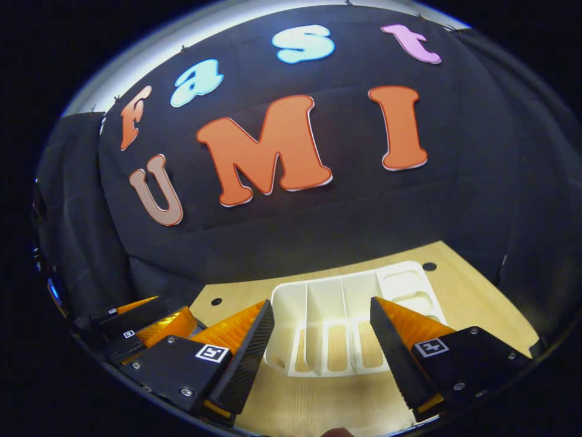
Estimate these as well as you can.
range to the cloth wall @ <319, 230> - 23.5 in
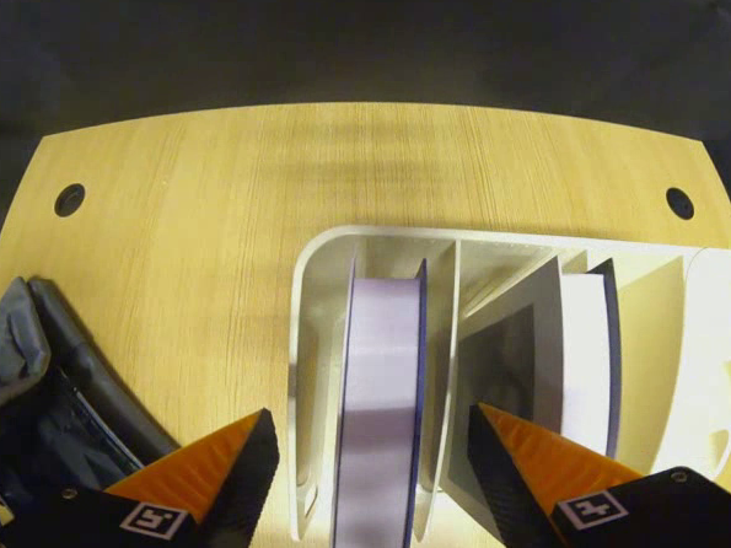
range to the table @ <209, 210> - 16.0 in
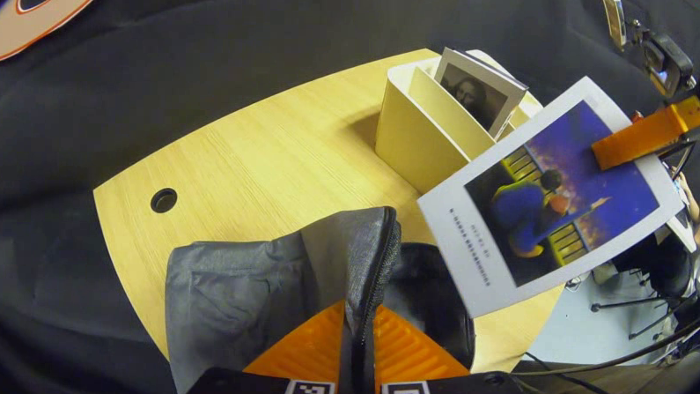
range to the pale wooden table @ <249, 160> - 20.4 in
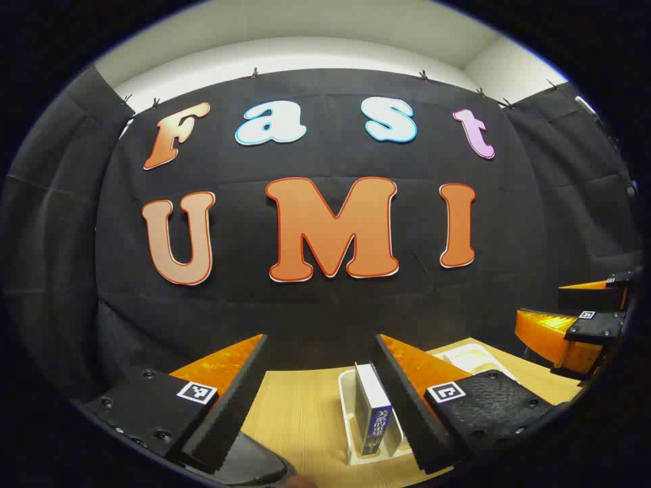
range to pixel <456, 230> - 20.0 in
